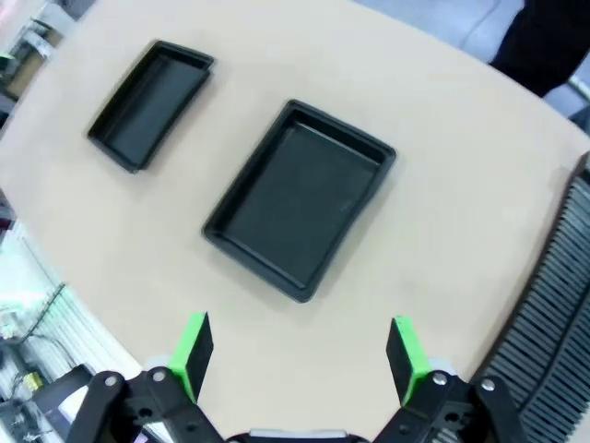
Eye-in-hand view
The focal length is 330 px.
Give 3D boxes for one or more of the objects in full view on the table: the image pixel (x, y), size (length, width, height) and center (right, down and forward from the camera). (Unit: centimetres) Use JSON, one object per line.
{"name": "black rectangular tray", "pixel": [288, 212], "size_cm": [18.8, 13.7, 2.8], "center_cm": [0.6, -2.8, 35.9]}
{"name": "black rectangular tray", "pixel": [132, 125], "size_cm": [18.9, 14.8, 3.3], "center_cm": [-20.6, -17.0, 41.9]}

